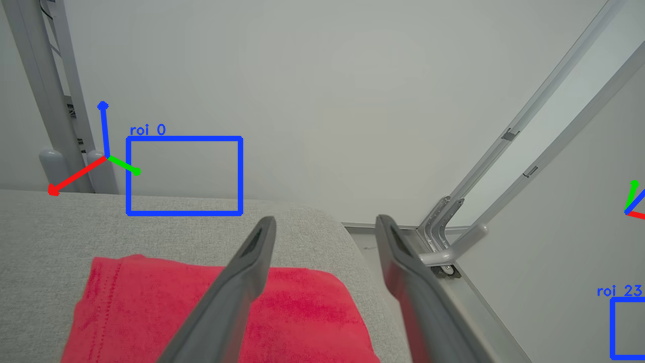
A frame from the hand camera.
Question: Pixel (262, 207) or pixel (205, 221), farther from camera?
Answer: pixel (262, 207)

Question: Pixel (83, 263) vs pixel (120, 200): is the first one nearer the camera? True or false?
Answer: true

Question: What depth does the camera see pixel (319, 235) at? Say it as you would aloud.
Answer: thirty-two centimetres

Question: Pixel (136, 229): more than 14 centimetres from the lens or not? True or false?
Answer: true

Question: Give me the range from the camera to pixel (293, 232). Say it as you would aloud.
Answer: thirty-one centimetres

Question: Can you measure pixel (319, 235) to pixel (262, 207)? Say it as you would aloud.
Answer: eight centimetres

